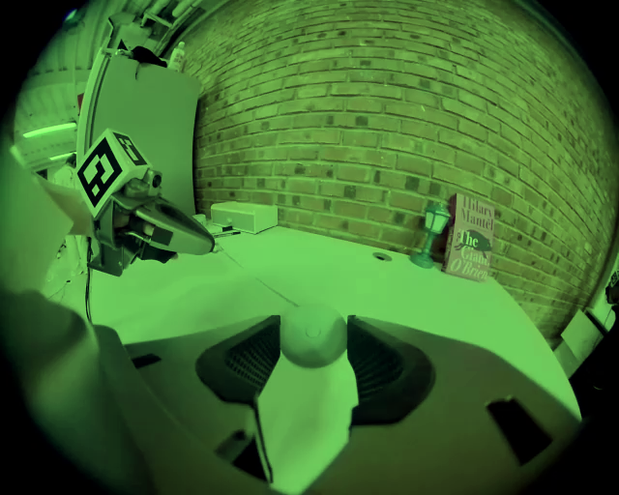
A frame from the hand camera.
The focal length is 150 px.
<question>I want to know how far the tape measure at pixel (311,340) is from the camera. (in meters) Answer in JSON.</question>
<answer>{"estimate_m": 0.087}</answer>
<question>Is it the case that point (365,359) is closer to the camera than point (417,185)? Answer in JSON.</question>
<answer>{"estimate": true}</answer>
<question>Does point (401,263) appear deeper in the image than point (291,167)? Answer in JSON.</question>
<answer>{"estimate": false}</answer>
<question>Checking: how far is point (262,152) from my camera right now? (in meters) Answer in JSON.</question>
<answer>{"estimate_m": 0.506}</answer>
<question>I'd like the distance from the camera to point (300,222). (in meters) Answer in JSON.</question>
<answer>{"estimate_m": 0.559}</answer>
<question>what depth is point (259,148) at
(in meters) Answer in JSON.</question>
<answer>{"estimate_m": 0.502}</answer>
